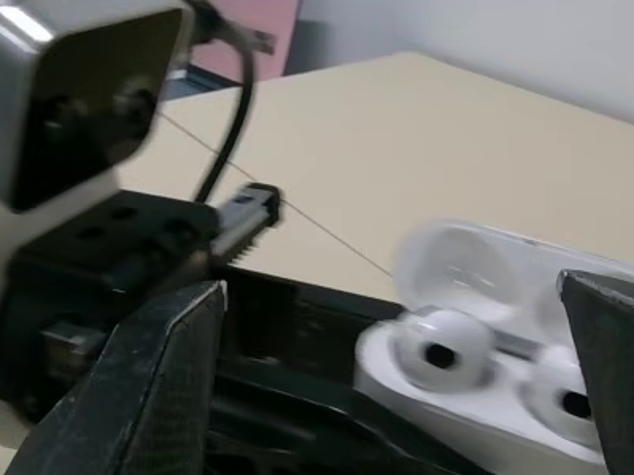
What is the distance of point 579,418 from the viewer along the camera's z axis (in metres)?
0.093

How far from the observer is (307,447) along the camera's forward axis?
105 millimetres

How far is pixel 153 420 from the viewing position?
68mm

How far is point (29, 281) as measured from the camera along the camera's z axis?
0.128 meters

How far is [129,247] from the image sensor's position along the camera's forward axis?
130mm

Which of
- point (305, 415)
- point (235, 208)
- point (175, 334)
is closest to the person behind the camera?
point (175, 334)

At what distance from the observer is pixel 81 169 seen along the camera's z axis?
0.127 meters

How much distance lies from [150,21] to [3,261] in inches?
2.25

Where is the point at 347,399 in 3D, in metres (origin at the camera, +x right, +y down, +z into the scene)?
(0.005, 0.028, 0.107)

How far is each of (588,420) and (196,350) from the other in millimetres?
59

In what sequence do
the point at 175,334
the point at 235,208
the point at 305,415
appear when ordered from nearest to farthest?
the point at 175,334 → the point at 305,415 → the point at 235,208

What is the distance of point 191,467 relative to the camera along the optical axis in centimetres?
8.3

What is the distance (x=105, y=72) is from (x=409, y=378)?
7.7 centimetres

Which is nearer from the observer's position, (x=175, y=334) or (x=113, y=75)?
(x=175, y=334)

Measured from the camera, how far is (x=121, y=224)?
13.8 cm

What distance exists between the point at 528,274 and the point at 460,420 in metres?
0.032

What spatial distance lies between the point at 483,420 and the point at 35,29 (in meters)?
0.092

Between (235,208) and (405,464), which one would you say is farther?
(235,208)

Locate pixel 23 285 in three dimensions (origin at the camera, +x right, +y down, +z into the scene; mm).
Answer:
(-60, 10, 129)

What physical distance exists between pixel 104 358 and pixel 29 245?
0.220 feet

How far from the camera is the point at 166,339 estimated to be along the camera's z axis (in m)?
0.076

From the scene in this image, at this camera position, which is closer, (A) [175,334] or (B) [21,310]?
(A) [175,334]

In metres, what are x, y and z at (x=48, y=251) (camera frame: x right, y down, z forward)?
(-0.054, 0.003, 0.128)
